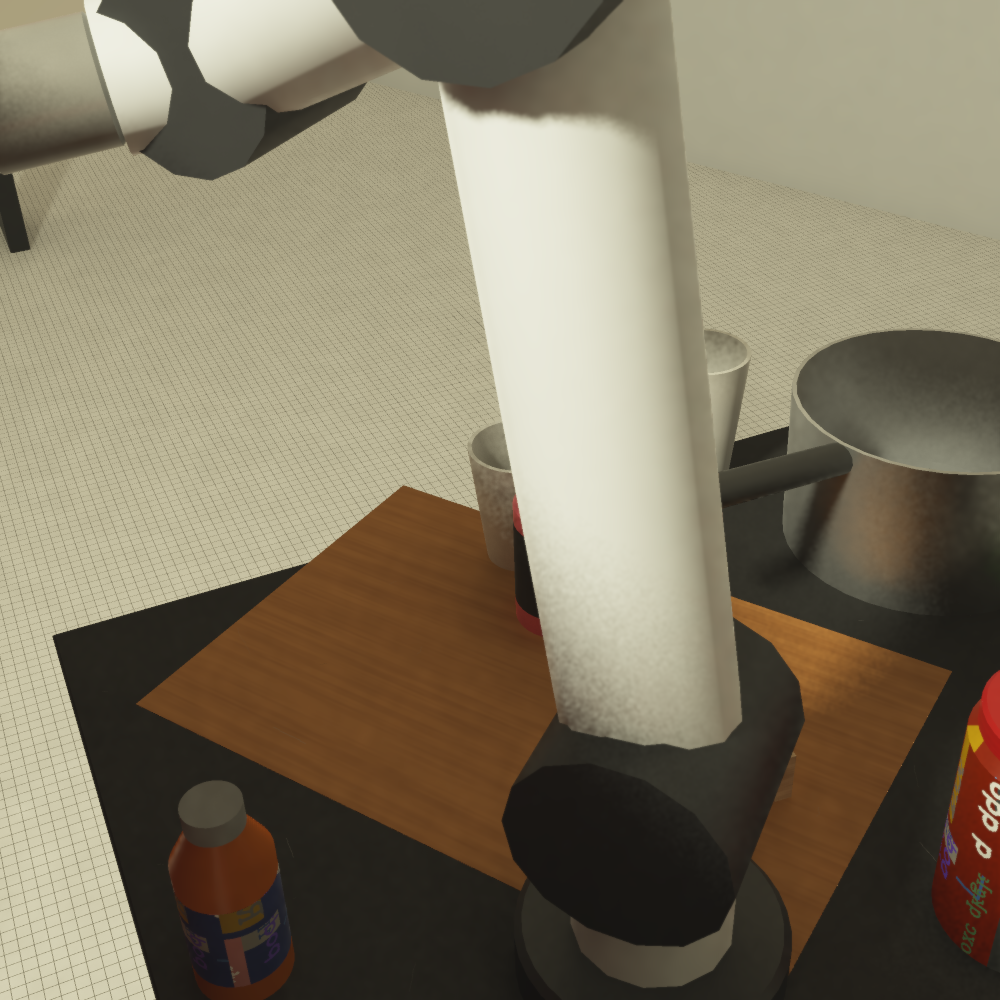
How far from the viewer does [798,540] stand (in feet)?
3.15

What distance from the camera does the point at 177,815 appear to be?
78.5cm

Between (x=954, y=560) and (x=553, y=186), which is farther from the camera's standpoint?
(x=954, y=560)

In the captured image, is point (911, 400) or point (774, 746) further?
point (911, 400)

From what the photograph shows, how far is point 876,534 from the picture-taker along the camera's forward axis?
0.89 meters

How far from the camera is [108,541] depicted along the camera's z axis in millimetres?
2647

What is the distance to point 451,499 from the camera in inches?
107.50

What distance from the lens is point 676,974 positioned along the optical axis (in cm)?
63.4

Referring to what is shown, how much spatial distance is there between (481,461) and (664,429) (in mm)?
479

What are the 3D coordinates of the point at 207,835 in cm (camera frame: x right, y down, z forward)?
(-13.4, 15.4, 62.4)

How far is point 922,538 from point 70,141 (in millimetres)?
566

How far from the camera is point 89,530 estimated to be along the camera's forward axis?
268.0 centimetres

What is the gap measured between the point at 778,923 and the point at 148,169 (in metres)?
4.09

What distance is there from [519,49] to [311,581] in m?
0.61

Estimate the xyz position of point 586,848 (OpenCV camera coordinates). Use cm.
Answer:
(3.7, 14.8, 57.6)

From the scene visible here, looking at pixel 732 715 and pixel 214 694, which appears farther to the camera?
pixel 214 694

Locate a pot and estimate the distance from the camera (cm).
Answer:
(882, 503), 87.8 cm

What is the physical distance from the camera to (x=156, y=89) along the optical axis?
0.67 meters
